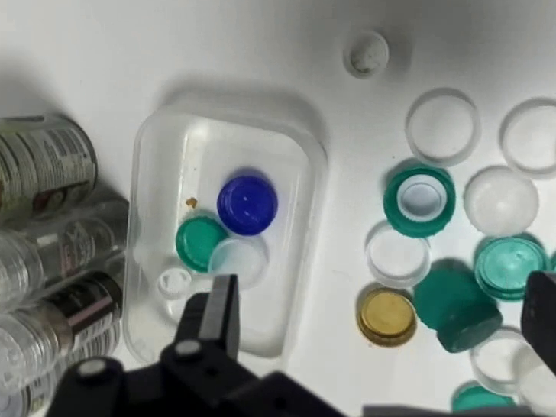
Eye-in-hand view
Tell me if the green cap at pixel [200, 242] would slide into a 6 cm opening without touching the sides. yes
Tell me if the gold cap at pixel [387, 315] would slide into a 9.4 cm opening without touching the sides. yes
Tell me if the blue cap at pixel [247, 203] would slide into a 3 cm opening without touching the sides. no
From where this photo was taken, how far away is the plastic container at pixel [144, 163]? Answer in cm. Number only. 37.5
